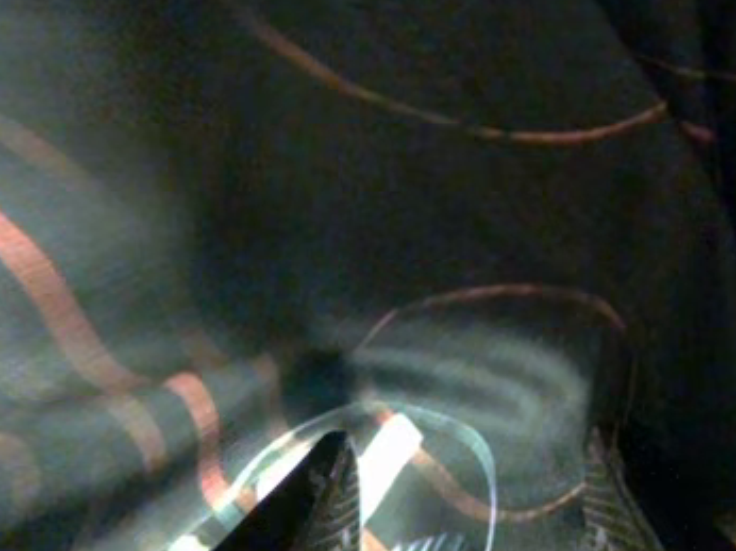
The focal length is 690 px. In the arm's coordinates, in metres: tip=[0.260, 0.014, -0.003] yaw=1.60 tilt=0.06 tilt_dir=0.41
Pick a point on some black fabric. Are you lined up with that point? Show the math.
Black fabric: pixel (326, 105)
Going straight down, the gripper lands at: (466, 453)
Gap right in the image ≈ -0.016 m
Gap up in the image ≈ 0.051 m
Image right, in the arm's axes = (cos(yaw), sin(yaw)) = (cos(1.60), sin(1.60)) = (-0.029, 1.000)
Image up, in the arm's axes = (-sin(yaw), cos(yaw)) = (-1.000, -0.029)
Move = gap right × image right + gap up × image up = -0.016 × (-0.029, 1.000) + 0.051 × (-1.000, -0.029) = (-0.051, -0.017) m
Target = tip + move = (0.260, 0.014) + (-0.051, -0.017) = (0.209, -0.003) m
Distance to move = √((-0.051)² + (-0.017)²) = 0.054 m
Lined up (within 0.02 m)? 0.054 ≥ 0.02, so no
